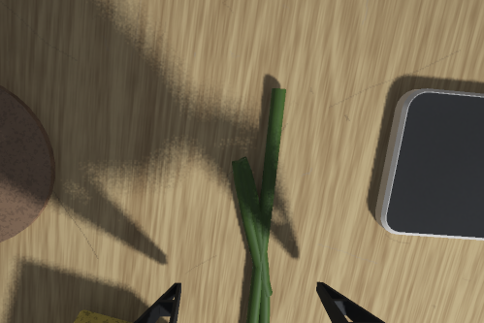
Question: my fingertips and point (93, 22): how far apart? [centimetres] Round it. Format: JSON
Answer: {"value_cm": 15}

Question: What side-to-side motion aligns the claw with point (407, 195)? [centimetres] Round it. Format: JSON Positive means right.
Answer: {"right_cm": 8}

Question: Operator here: in the gripper camera, should I jog up or down to aim at point (407, 195)? Format: JSON
Answer: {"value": "up"}

